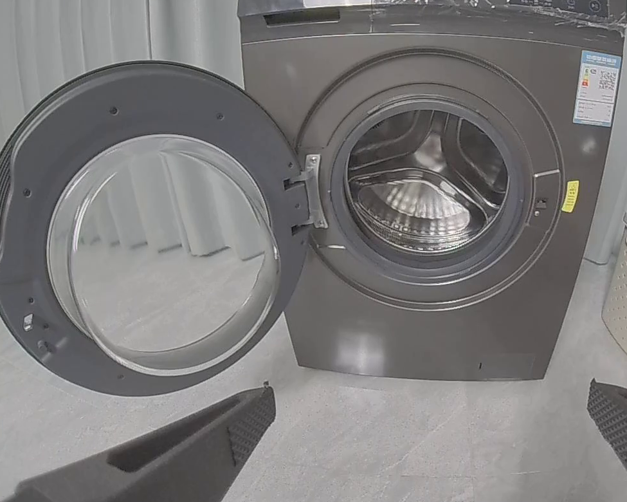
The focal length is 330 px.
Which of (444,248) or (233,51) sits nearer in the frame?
(444,248)

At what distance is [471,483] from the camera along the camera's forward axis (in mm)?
510

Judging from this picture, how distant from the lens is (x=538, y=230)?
1.535 ft

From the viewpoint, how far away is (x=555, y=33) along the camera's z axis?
31.4 centimetres

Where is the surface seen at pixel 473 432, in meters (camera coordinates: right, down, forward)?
(0.306, 0.390, 0.596)

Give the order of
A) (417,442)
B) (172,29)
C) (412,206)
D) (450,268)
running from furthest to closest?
(172,29)
(412,206)
(417,442)
(450,268)

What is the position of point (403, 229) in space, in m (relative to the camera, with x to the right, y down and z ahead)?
(0.196, -0.047, 0.719)

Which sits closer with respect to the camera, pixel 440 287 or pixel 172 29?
pixel 440 287

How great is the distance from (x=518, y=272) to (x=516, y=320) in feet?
0.378

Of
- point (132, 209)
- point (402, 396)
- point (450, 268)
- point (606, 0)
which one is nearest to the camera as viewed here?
point (606, 0)

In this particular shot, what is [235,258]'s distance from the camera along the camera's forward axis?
139.4 cm

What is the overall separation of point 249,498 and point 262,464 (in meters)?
0.074

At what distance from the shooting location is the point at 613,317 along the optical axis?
0.670 meters

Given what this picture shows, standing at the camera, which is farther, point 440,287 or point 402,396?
point 402,396

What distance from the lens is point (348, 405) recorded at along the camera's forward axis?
73.0 cm

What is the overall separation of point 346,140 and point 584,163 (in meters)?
0.383

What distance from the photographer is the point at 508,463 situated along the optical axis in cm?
51.6

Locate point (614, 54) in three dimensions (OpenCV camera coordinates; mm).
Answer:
(404, -283, 291)

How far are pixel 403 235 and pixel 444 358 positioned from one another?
0.285 m

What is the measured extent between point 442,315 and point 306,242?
0.297 meters

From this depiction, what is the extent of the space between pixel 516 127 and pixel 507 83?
0.225ft

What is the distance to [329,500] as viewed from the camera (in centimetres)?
55.3

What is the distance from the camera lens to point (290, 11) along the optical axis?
428mm
